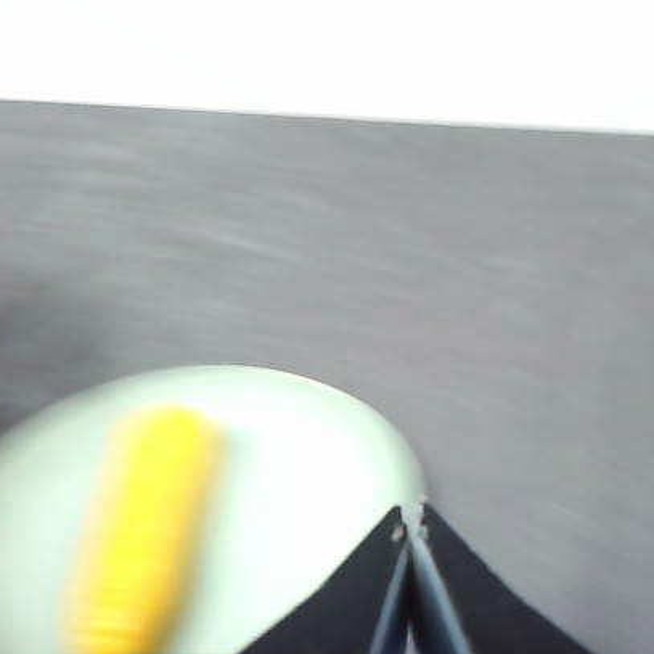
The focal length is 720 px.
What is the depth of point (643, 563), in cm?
32.4
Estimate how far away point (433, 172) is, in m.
0.649
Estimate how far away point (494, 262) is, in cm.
52.6
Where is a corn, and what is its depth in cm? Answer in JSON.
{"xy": [129, 585], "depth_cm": 27.2}
